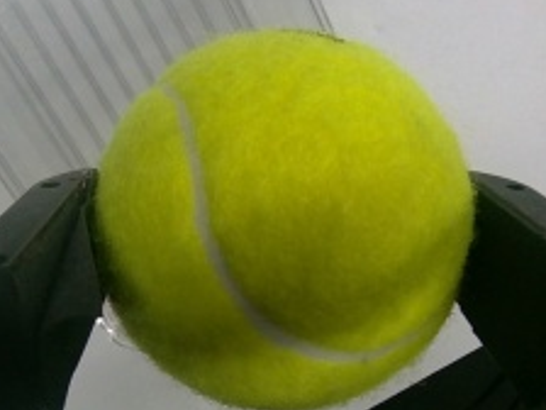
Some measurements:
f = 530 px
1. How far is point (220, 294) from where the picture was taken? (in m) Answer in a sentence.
It's about 0.068 m away.
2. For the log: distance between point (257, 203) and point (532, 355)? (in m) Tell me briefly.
About 0.050 m apart.
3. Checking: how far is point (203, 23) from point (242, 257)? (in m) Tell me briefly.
About 0.169 m.
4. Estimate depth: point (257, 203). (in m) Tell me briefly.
0.065 m.
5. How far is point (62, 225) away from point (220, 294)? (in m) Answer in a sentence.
I'd say 0.030 m.
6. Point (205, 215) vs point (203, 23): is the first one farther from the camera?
No.
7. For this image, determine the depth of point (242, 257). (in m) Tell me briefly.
0.066 m, roughly.
